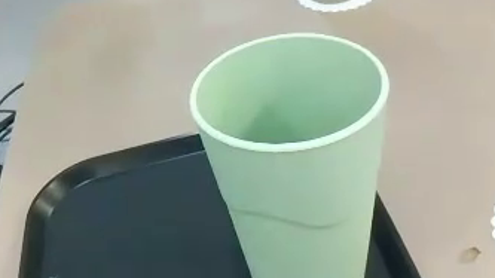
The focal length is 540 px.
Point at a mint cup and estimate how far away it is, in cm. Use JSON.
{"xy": [289, 106], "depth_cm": 27.8}
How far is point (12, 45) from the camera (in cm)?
275.6
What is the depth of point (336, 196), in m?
0.221
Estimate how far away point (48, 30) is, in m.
0.718
